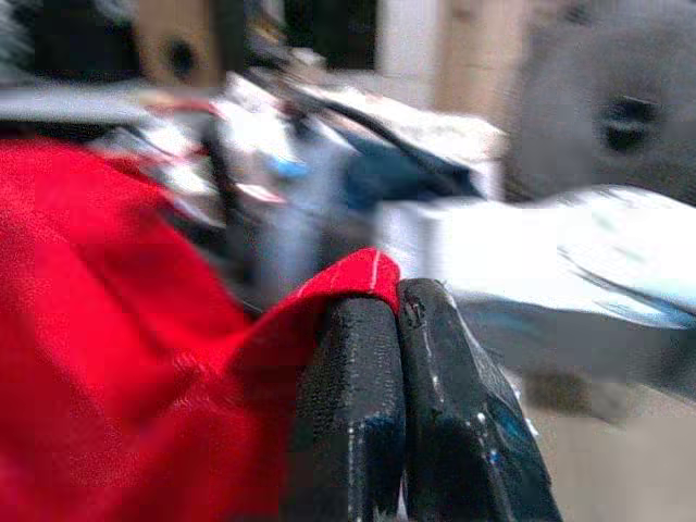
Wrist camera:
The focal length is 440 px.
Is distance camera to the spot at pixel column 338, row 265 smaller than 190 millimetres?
yes

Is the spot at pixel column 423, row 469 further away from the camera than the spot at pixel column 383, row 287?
no

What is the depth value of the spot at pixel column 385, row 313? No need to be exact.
It's roughly 75 millimetres from the lens.

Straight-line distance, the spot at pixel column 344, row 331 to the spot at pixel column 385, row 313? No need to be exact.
Approximately 9 millimetres.

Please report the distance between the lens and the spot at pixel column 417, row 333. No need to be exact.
It's about 71 millimetres away.

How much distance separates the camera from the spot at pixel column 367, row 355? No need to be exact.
It's about 65 millimetres away.

